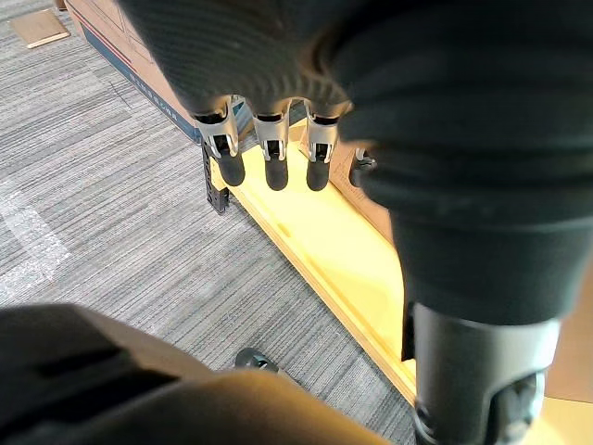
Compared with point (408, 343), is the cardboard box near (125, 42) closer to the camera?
no
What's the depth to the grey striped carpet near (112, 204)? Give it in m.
0.622m
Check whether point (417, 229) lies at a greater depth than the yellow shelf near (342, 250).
no
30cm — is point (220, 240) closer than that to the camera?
no
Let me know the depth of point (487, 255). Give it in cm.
4.5cm
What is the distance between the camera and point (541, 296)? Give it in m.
0.046m
